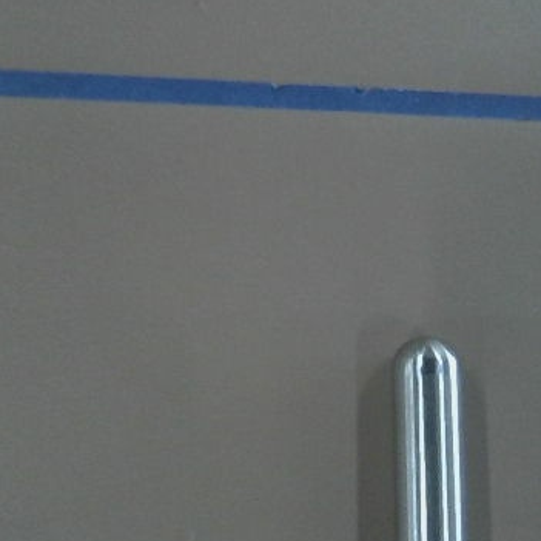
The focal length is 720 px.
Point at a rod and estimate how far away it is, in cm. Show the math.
Position in the image: (427, 367)
Opposite edges: (399, 508), (462, 506)
Apparent size = √((462 − 399)² + (508 − 506)²) = 63 px
Real size ≈ 2.2 cm
Depth = focal length × real size / apparent size = 720 × 2.2 / 63 = 25.1 cm
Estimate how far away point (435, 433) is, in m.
0.246
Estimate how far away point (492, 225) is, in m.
0.272
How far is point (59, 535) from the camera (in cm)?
24.4
